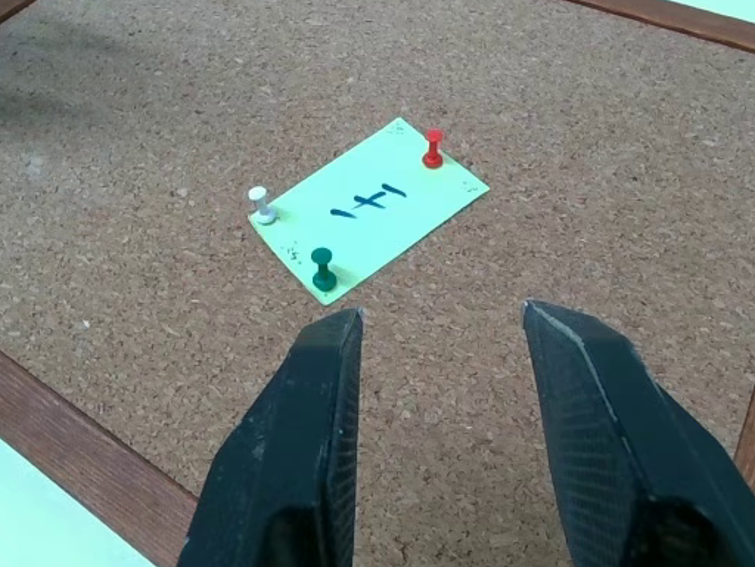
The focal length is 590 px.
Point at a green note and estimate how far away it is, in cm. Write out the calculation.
Position in the image: (366, 213)
Opposite edges: (283, 265), (424, 164)
Size in the image = √((424 - 283)² + (265 - 164)²) = 173 px
Real size ≈ 6.4 cm
Distance = focal length · real size / size in the image = 590 · 6.4 / 173 = 21.8 cm
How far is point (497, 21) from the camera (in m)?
0.263
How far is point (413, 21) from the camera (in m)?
0.267
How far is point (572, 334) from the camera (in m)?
0.082
